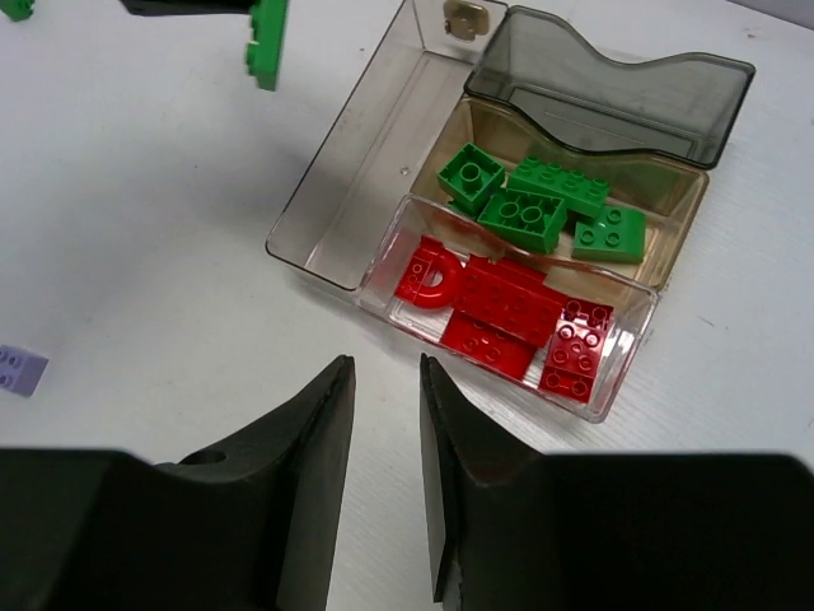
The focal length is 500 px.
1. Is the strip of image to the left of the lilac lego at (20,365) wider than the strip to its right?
No.
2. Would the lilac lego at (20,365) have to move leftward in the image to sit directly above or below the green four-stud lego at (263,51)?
No.
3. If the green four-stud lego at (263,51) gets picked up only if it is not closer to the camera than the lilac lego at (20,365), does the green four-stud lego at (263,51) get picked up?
No.
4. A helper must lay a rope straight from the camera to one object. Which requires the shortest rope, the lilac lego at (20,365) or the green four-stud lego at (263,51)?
The green four-stud lego.
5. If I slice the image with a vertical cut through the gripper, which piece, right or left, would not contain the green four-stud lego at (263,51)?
Right.
